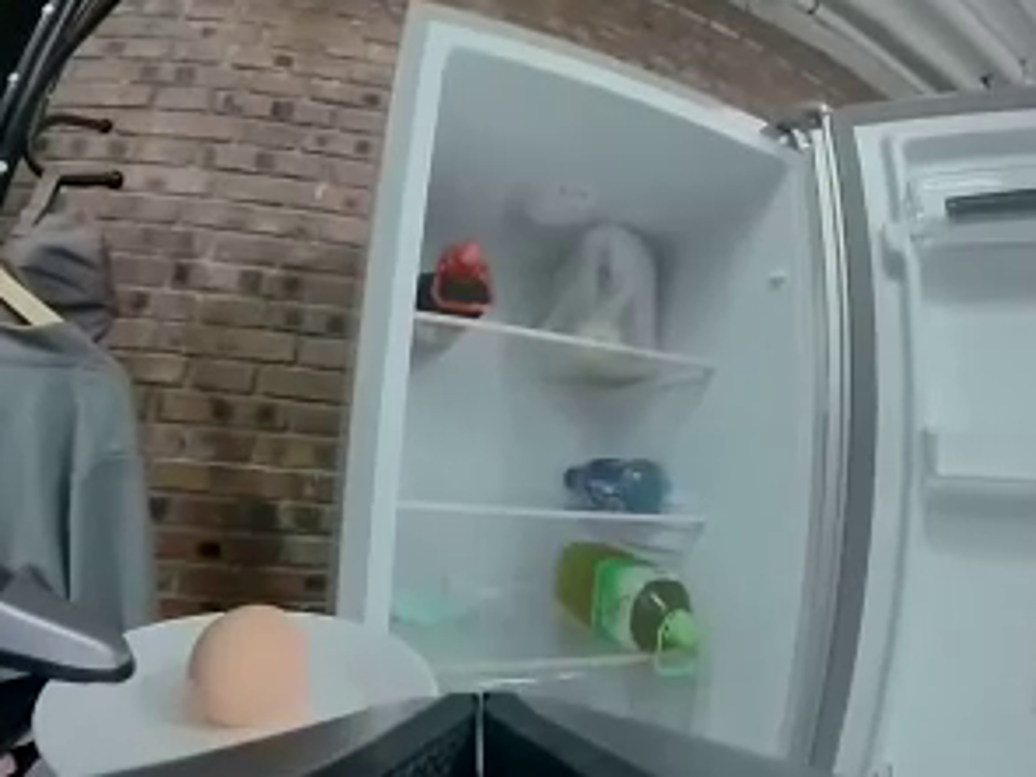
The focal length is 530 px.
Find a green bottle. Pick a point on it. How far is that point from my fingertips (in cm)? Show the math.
Where the fingertips would meet: at (448, 701), depth ≈ 10.7 cm
Green bottle: at (624, 596), depth ≈ 61.5 cm
Ahead = object depth − fingertip depth = 61.5 − 10.7 = 50.8 cm
Right of the fingertips ≈ 18.0 cm
Down from the fingertips ≈ 12.2 cm
Straight-line distance = √(ahead² + right² + down²) = √(50.8² + 18.0² + 12.2²) = 55.3 cm
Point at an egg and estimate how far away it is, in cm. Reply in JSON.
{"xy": [250, 659], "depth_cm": 17.3}
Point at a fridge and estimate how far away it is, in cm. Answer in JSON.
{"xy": [964, 379], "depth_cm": 37.4}
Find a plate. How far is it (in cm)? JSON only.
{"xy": [124, 726], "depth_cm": 15.1}
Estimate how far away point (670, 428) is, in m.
0.73
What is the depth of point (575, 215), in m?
0.68
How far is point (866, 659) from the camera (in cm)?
41.1
